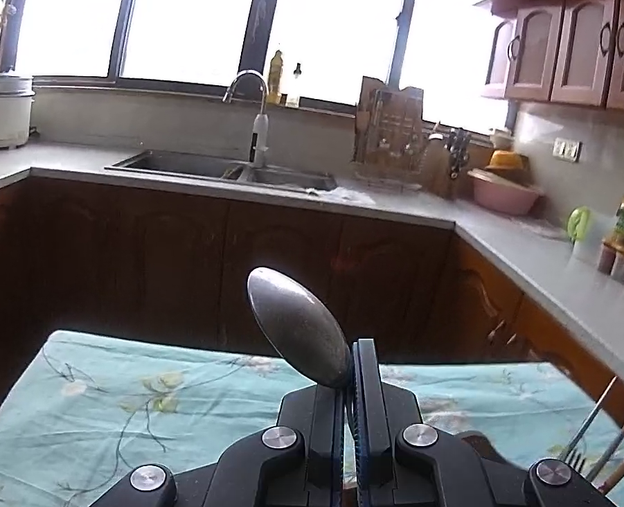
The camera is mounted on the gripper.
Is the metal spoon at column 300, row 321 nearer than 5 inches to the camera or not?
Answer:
Yes
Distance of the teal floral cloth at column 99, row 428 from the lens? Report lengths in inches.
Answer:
Roughly 14.7 inches from the viewpoint.
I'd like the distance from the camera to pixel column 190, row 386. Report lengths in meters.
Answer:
About 0.467 meters from the camera.
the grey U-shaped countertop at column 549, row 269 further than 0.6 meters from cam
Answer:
Yes
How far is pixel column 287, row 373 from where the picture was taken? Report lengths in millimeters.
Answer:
Pixel column 287, row 373 sits about 525 millimeters away.
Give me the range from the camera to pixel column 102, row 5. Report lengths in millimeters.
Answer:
Pixel column 102, row 5 sits about 1629 millimeters away.
